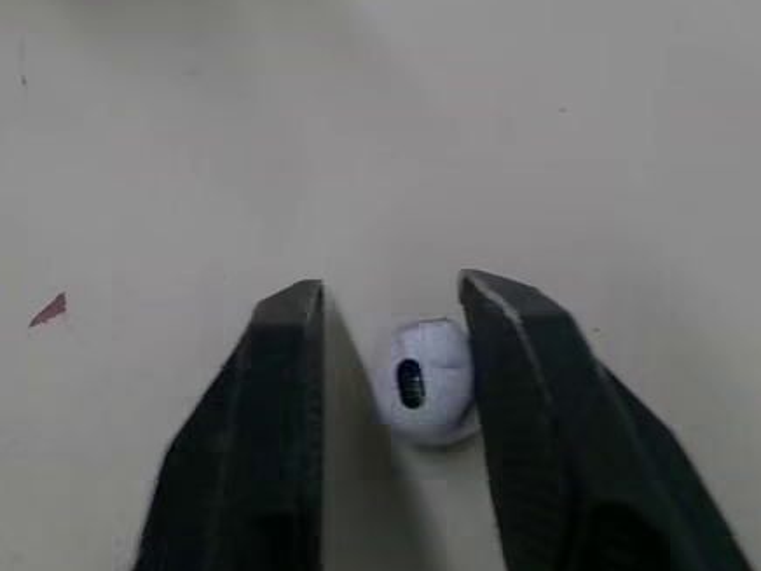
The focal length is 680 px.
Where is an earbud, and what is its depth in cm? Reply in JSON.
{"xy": [426, 379], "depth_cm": 9.2}
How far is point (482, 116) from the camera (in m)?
0.12
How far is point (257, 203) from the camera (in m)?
0.11
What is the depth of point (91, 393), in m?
0.10
